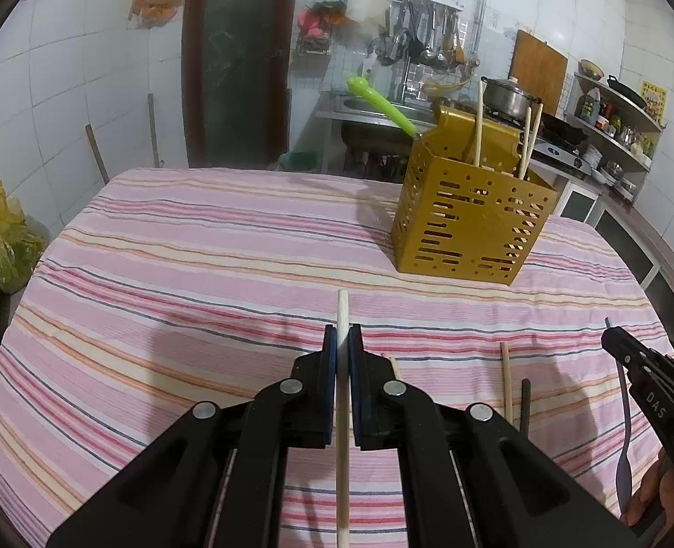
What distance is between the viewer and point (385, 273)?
280mm

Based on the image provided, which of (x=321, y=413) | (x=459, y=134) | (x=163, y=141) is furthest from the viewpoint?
(x=163, y=141)

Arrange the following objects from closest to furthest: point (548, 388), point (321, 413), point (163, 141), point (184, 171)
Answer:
point (321, 413) → point (548, 388) → point (184, 171) → point (163, 141)

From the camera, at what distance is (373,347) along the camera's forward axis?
21.7 centimetres

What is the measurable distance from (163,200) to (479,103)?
0.415 meters

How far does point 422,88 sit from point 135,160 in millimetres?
1614

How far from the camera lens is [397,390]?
7.3cm

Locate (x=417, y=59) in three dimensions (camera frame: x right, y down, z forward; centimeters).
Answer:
(37.3, -100.4, 98.3)

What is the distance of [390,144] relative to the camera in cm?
97.2

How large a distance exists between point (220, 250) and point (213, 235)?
2.9cm

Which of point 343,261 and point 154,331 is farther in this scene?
point 343,261

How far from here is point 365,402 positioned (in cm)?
7.1

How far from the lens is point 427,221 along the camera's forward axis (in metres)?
0.245

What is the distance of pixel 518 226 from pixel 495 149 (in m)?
0.095

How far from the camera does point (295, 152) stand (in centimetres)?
136.5

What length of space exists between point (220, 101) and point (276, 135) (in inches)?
15.61

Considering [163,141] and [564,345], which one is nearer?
[564,345]

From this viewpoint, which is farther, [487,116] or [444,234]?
[487,116]

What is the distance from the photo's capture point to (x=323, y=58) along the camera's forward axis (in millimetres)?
1087

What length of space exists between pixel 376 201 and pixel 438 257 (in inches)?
5.67

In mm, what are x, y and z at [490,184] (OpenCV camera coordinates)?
(137, -79, 212)

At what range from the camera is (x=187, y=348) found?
0.192 metres

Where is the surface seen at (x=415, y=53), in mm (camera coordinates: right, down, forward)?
(365, -1031, 962)
